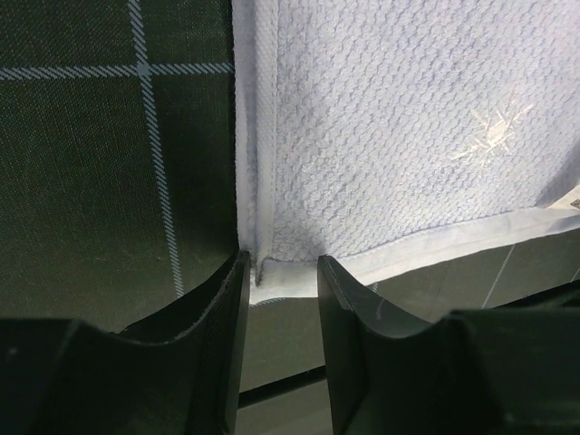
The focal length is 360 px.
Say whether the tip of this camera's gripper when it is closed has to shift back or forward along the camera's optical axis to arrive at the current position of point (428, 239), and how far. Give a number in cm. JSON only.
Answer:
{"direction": "forward", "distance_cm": 3.1}

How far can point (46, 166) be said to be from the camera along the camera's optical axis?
4.27 inches

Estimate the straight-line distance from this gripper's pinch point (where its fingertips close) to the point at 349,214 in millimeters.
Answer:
35

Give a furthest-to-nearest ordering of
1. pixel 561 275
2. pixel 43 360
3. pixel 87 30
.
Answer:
pixel 561 275 > pixel 87 30 > pixel 43 360

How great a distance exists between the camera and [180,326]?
75 mm

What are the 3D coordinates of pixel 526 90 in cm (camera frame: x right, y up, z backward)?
(10.4, 5.7, -15.4)

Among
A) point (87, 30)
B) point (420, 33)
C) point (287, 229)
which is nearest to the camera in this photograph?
point (87, 30)

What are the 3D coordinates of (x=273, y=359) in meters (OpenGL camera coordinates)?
(-0.010, -0.081, -0.206)

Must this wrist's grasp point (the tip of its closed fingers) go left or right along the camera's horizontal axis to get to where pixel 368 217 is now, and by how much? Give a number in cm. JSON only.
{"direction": "right", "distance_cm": 3.8}

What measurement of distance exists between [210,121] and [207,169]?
0.018m

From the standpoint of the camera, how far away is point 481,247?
0.205m

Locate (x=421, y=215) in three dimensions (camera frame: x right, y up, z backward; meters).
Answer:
(0.063, 0.002, -0.171)

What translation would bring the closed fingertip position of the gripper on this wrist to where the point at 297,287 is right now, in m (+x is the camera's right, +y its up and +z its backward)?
(0.007, -0.013, -0.016)

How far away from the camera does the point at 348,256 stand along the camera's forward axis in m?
0.166

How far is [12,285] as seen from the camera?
0.125m

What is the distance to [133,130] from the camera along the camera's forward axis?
0.368ft

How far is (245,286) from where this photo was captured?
127mm

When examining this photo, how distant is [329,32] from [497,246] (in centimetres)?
18.6

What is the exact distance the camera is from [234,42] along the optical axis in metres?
0.109

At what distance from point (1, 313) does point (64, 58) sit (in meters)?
0.096

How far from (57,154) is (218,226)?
60mm

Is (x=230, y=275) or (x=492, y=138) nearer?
(x=230, y=275)

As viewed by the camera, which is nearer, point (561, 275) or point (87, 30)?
point (87, 30)

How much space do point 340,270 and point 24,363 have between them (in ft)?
0.319

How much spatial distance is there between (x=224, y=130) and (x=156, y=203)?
0.036 meters

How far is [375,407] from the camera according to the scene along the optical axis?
63 millimetres

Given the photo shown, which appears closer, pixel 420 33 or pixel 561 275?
pixel 420 33
